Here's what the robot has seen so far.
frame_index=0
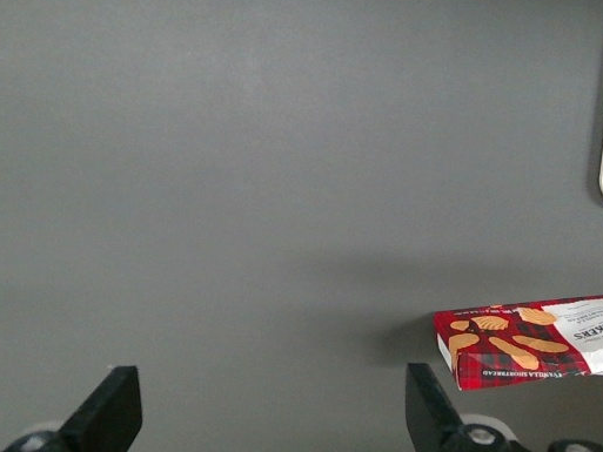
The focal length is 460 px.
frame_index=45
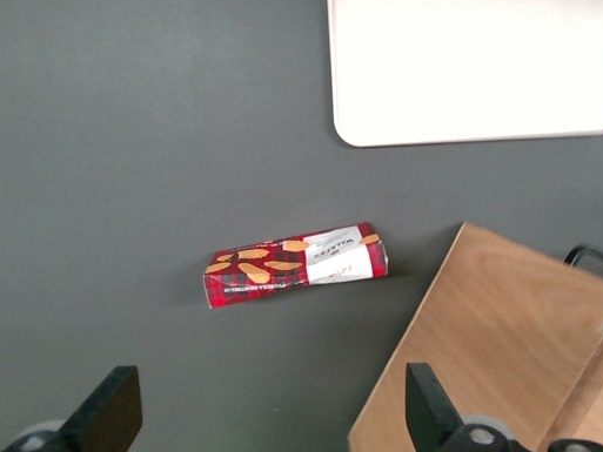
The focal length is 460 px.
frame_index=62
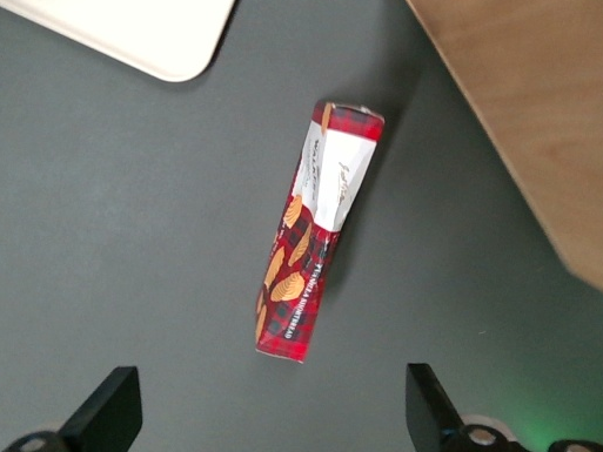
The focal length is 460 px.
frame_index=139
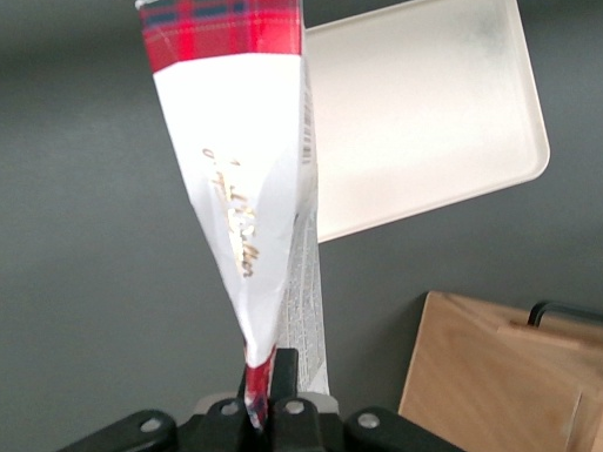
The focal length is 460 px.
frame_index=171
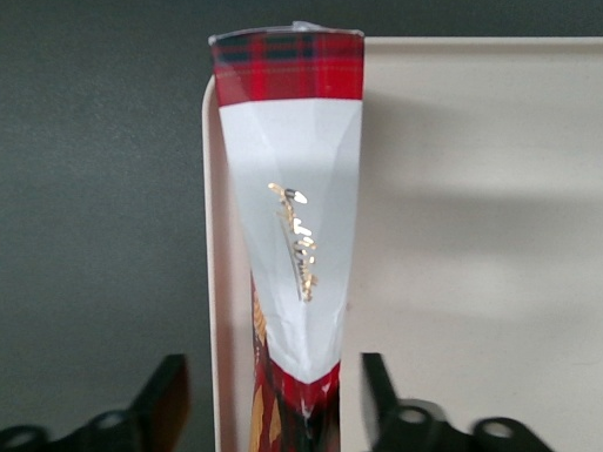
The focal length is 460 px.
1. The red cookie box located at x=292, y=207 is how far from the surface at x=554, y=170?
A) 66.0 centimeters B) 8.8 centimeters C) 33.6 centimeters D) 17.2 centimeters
D
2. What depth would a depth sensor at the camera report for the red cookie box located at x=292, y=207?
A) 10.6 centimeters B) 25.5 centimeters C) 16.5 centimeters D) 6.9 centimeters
A
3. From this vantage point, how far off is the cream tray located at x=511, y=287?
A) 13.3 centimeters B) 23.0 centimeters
B
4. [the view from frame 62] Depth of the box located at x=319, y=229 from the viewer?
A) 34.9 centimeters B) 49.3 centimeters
A
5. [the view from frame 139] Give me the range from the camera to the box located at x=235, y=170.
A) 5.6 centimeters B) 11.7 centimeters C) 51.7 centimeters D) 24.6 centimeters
B
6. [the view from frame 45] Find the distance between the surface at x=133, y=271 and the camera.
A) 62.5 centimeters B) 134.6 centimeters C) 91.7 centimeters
A
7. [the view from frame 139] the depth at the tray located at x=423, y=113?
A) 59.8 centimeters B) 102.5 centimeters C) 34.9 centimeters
A
